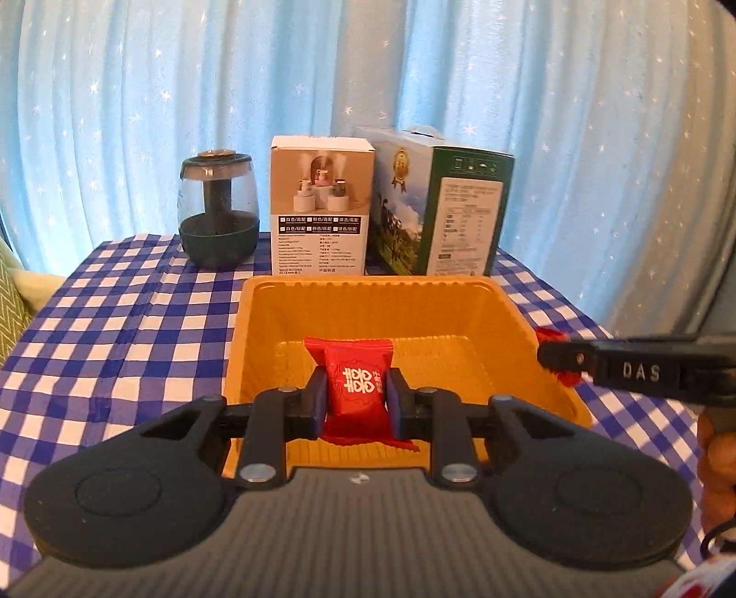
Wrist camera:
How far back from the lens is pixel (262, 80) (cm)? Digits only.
59.6
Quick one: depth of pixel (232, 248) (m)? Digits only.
0.466
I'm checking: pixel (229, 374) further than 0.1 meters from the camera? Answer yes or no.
Yes.
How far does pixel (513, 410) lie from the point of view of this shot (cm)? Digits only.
8.4
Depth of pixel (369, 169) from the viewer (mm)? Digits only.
423
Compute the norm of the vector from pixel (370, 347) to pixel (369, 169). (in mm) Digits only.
325
